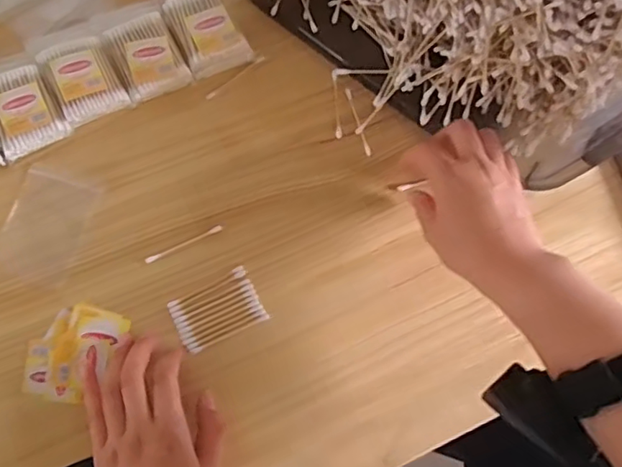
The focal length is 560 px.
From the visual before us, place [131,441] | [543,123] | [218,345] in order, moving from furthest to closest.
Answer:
1. [543,123]
2. [218,345]
3. [131,441]

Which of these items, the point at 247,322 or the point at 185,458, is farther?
the point at 247,322

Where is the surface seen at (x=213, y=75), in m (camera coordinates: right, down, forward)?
(-0.092, -0.148, 0.518)

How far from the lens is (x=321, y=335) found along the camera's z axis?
0.472 meters

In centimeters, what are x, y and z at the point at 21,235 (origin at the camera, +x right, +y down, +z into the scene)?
(-24.7, 0.1, 44.4)

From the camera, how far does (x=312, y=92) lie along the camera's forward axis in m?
0.537

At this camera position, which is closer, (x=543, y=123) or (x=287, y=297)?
(x=287, y=297)

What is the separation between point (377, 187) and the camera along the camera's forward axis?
0.518 metres

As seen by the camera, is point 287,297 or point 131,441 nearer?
point 131,441

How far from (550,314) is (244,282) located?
222 millimetres

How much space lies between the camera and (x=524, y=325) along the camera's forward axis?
0.401 m

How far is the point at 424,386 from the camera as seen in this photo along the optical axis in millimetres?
465

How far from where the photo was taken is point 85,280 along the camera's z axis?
0.446m

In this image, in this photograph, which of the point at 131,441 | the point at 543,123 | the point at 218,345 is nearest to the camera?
the point at 131,441

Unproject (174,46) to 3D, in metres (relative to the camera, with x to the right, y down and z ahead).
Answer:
(-0.123, -0.168, 0.492)

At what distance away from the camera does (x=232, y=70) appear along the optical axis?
52.1 cm

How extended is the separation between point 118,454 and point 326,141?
320mm

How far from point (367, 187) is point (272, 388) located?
19.5 cm

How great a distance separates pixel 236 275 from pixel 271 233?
50 mm

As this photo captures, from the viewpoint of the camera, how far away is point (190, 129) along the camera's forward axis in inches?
19.72

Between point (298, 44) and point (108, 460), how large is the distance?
1.317 ft

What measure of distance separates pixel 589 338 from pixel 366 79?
298mm

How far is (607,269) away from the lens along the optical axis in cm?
54.6
